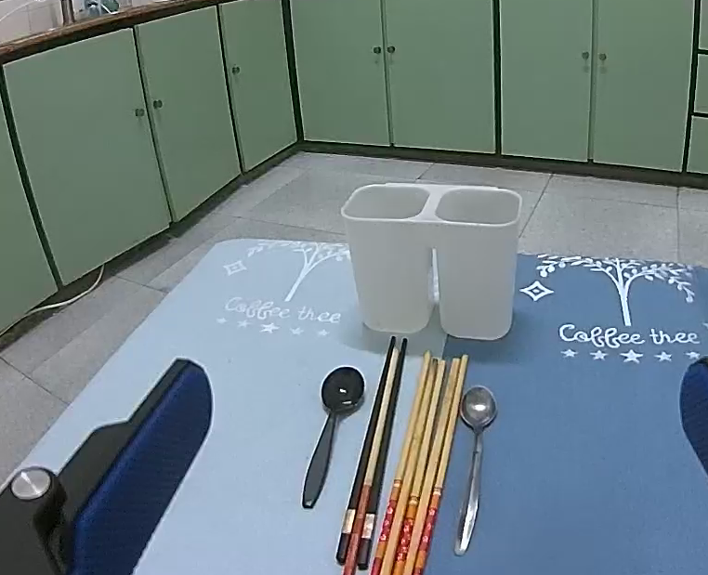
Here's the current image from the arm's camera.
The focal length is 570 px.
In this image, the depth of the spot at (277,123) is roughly 94.1 inches.
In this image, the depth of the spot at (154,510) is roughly 3.7 inches.
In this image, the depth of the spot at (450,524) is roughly 13.9 inches.
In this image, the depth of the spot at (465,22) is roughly 75.5 inches.
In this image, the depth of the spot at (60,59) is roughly 55.1 inches.
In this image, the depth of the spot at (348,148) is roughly 97.5 inches.
